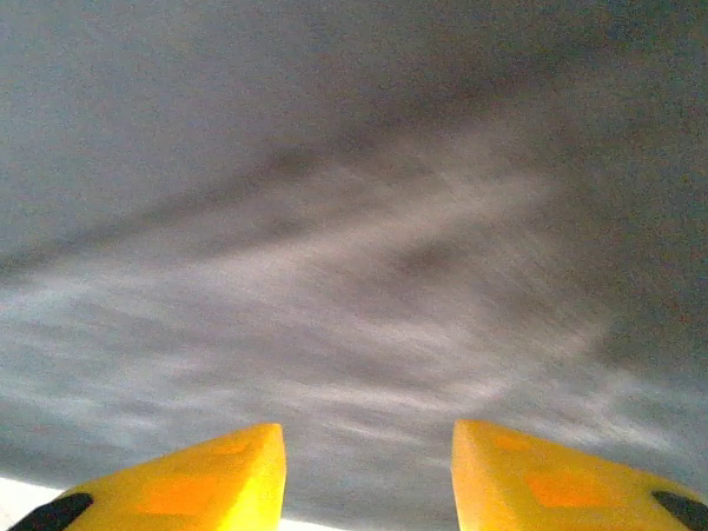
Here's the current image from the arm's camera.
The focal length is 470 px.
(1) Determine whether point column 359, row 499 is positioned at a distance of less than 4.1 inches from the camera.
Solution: No.
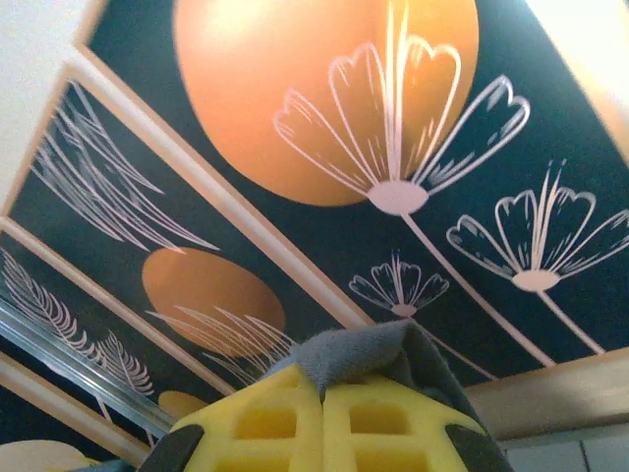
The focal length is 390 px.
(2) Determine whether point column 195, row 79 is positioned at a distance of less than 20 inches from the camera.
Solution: Yes.
